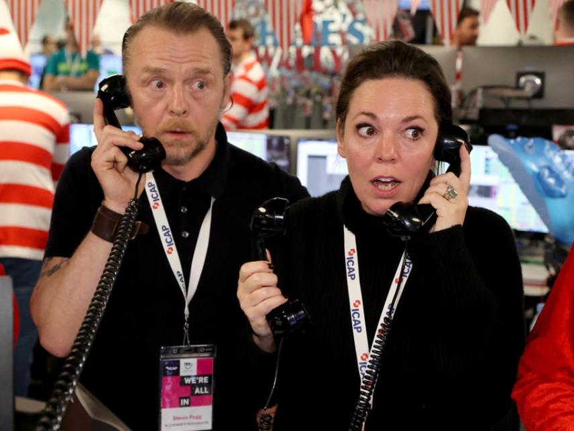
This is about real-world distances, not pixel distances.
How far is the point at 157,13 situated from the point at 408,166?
774mm

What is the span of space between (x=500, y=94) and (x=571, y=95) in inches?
17.5

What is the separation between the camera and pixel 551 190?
113 inches

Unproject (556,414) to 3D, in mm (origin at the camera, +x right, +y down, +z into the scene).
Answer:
(471, 347, 1304)

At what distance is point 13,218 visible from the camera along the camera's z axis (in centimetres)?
367

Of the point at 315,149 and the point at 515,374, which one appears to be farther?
the point at 315,149

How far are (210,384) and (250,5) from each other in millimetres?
7818

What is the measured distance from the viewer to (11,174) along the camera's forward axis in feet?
12.0

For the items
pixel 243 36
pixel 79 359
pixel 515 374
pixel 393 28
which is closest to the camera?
pixel 79 359

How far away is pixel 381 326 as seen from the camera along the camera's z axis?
1.45 m

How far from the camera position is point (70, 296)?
5.65 feet

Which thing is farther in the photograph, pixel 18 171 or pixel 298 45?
pixel 298 45

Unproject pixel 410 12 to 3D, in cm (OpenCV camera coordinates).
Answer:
(139, -229, 841)

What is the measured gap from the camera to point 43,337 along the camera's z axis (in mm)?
1788

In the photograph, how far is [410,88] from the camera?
5.21 ft

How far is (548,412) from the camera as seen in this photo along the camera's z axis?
1314 millimetres

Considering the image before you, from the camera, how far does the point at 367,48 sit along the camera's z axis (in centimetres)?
165

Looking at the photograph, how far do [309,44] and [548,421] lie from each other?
744 centimetres

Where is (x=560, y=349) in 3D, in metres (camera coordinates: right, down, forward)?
(0.50, 0.25, 1.38)

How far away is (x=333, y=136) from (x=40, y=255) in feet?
5.56

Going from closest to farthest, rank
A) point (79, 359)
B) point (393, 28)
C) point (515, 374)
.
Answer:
point (79, 359) → point (515, 374) → point (393, 28)

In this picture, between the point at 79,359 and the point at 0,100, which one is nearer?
the point at 79,359

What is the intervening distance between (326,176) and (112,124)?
233 centimetres
